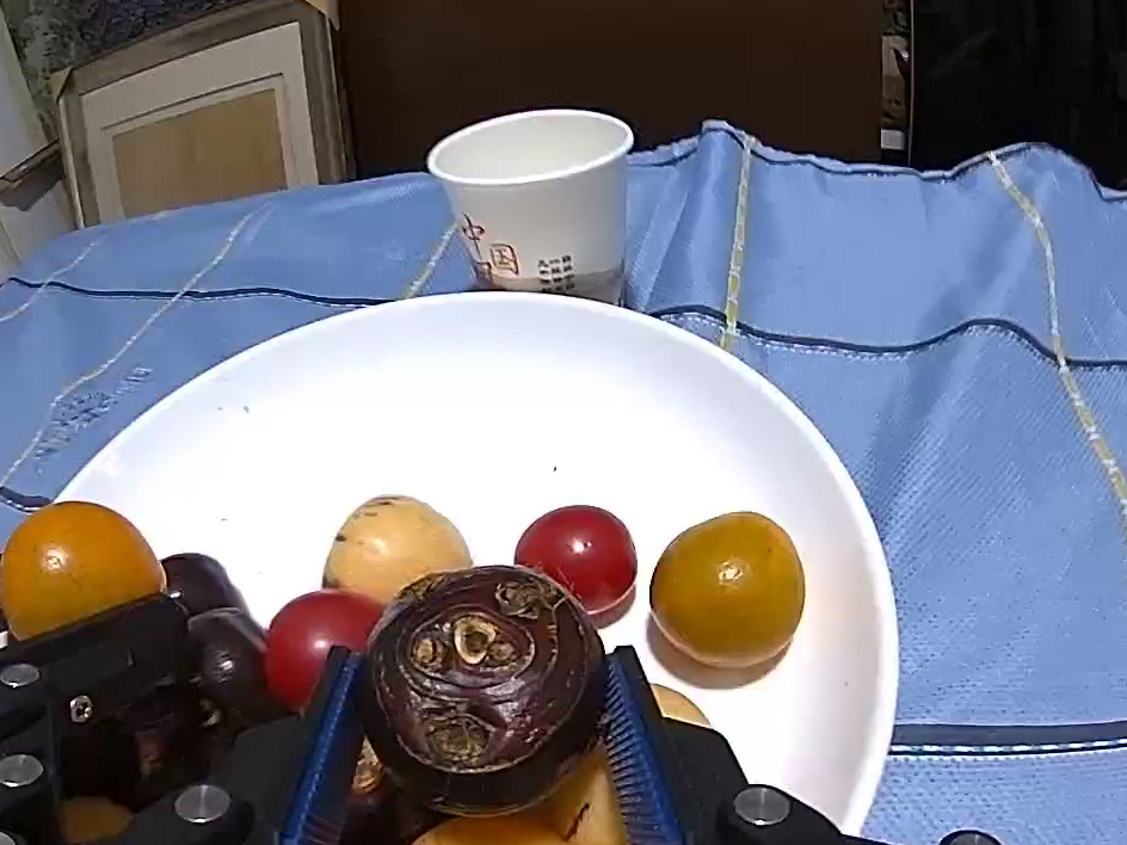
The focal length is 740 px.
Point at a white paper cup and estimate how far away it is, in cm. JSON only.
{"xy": [536, 186], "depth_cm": 22.2}
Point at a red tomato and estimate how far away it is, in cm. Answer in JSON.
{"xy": [583, 548], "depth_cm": 18.0}
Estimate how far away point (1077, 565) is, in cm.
17.1
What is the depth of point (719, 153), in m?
0.349
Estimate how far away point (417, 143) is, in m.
1.095
